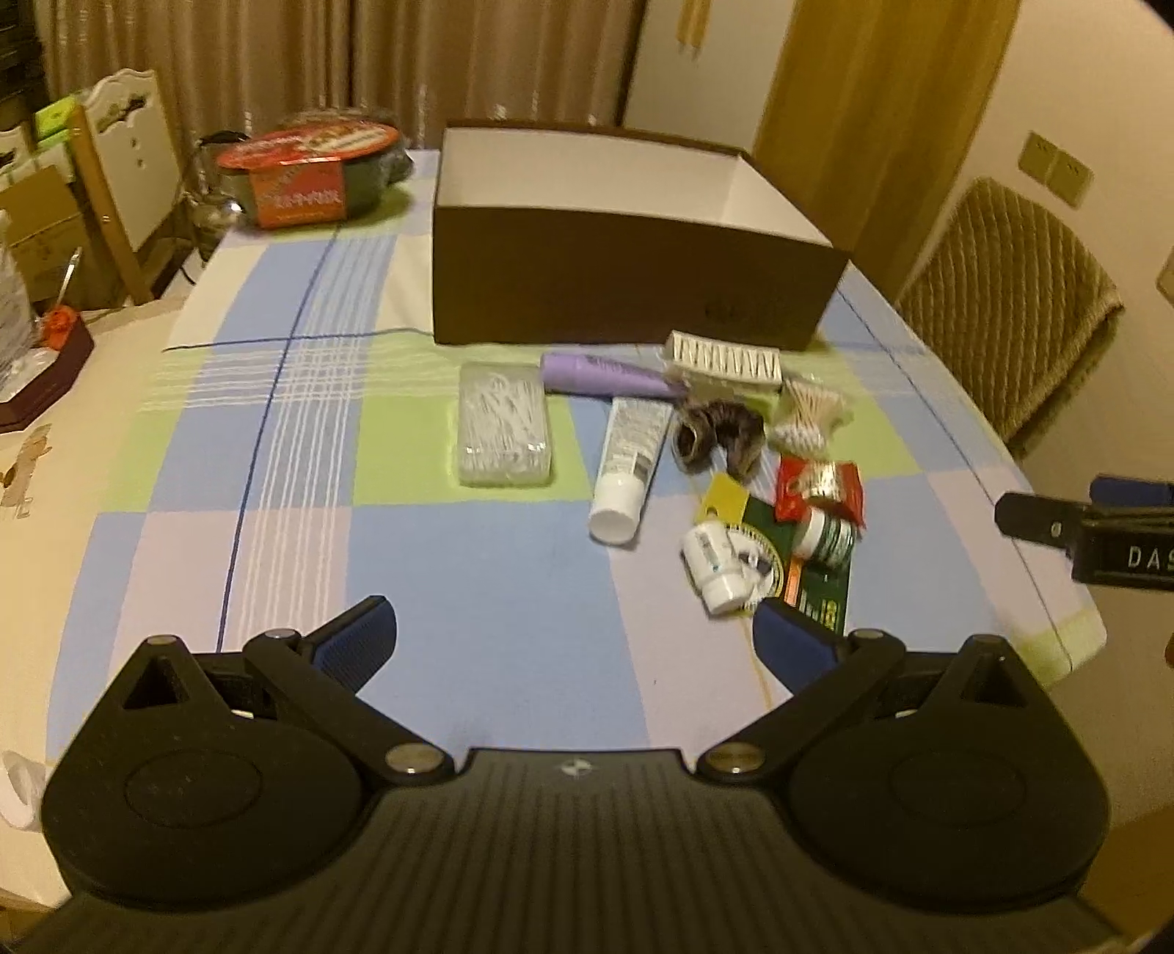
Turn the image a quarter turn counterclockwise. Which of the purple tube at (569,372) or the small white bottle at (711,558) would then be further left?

the purple tube

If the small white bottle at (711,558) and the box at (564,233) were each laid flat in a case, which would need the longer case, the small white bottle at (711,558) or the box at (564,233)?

the box

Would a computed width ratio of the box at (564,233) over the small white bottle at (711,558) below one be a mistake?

yes

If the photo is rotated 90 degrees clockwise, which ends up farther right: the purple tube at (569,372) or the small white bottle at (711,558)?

the purple tube

